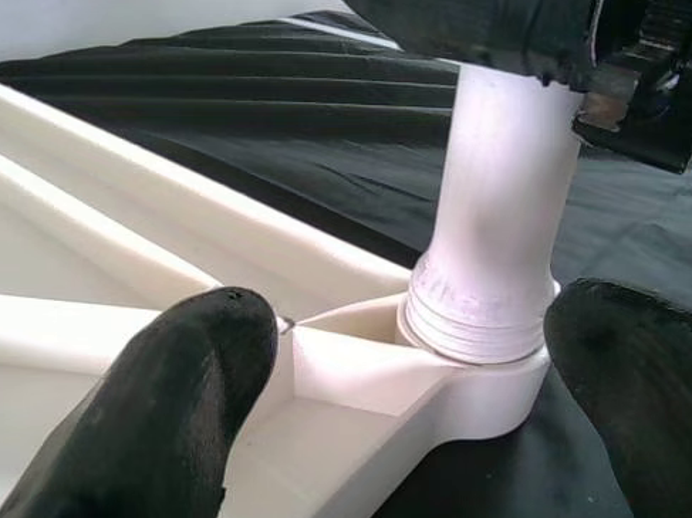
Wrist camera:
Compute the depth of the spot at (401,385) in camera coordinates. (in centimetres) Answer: 18.3 centimetres
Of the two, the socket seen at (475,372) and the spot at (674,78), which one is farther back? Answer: The socket seen at (475,372)
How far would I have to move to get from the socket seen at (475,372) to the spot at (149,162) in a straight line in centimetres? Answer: 18.4 centimetres
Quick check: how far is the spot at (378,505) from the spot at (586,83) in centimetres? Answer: 13.2 centimetres
